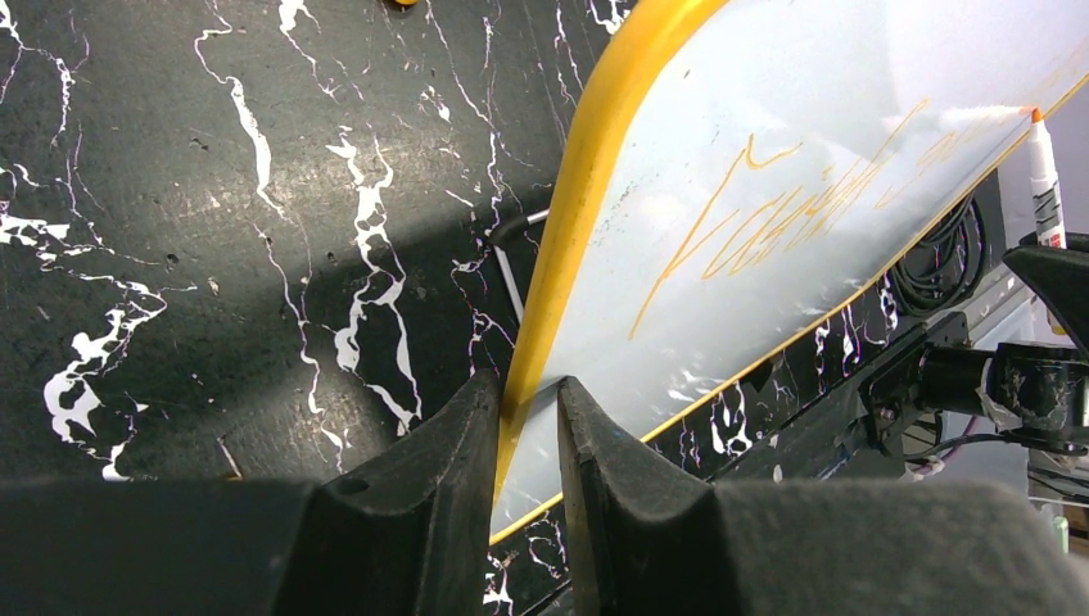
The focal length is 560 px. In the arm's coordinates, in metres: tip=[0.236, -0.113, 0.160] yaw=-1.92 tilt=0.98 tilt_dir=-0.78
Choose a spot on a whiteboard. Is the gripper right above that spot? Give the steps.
Whiteboard: at (762, 173)
Where the gripper would land: (370, 344)
Error right in the image ≈ 0.026 m
Error up in the image ≈ 0.048 m
Image right, in the arm's axes = (cos(yaw), sin(yaw)) = (cos(-1.92), sin(-1.92)) = (-0.342, -0.940)
Image up, in the arm's axes = (-sin(yaw), cos(yaw)) = (0.940, -0.342)
Move = error right * image right + error up * image up = 0.026 * (-0.342, -0.940) + 0.048 * (0.940, -0.342) = (0.036, -0.041) m
Goal = tip + move = (0.236, -0.113) + (0.036, -0.041) = (0.272, -0.154) m
Distance to move = sqrt(0.036^2 + (-0.041)^2) = 0.055 m
Lined up (within 0.02 m)? 0.055 >= 0.02, so no
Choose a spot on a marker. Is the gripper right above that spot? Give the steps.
Marker: at (1042, 153)
Where the gripper would land: (370, 344)
Error right in the image ≈ 0.263 m
Error up in the image ≈ 0.091 m
Image right, in the arm's axes = (cos(yaw), sin(yaw)) = (cos(-1.92), sin(-1.92)) = (-0.342, -0.940)
Image up, in the arm's axes = (-sin(yaw), cos(yaw)) = (0.940, -0.342)
Move = error right * image right + error up * image up = 0.263 * (-0.342, -0.940) + 0.091 * (0.940, -0.342) = (-0.004, -0.278) m
Goal = tip + move = (0.236, -0.113) + (-0.004, -0.278) = (0.232, -0.391) m
Distance to move = sqrt((-0.004)^2 + (-0.278)^2) = 0.278 m
Lined up (within 0.02 m)? 0.278 >= 0.02, so no
